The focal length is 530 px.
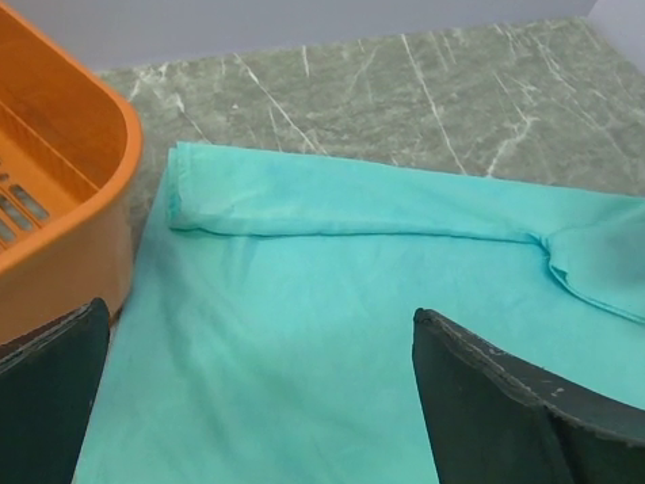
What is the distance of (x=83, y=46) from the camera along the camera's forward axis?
561mm

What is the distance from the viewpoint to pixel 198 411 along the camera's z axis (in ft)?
1.25

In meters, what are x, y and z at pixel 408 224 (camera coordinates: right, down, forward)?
(0.082, -0.017, 0.521)

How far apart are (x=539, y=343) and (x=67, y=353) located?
0.44 meters

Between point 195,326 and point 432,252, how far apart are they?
0.765 ft

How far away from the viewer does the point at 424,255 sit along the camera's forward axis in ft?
1.67

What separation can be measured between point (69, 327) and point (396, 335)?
14.16 inches

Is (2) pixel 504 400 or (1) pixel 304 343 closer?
(2) pixel 504 400

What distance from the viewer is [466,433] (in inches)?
4.25

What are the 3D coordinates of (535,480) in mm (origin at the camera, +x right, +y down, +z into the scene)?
(31, 35, 79)

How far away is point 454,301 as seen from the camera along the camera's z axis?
19.10 inches

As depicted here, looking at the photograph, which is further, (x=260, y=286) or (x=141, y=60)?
(x=141, y=60)

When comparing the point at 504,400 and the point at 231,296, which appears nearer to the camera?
the point at 504,400

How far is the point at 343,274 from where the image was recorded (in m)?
0.48

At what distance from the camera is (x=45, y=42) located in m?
0.34

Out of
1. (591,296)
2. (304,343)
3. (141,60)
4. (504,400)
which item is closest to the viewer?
(504,400)

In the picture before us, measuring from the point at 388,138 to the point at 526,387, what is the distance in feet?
1.75

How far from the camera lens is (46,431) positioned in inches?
4.17

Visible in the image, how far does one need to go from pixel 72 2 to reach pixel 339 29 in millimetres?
325

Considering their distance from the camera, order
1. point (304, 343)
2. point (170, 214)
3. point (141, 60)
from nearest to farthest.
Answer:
1. point (304, 343)
2. point (170, 214)
3. point (141, 60)

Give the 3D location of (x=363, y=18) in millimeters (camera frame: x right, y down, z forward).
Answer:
(52, -289, 697)

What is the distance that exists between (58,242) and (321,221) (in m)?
0.28

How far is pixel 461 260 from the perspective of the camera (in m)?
0.52
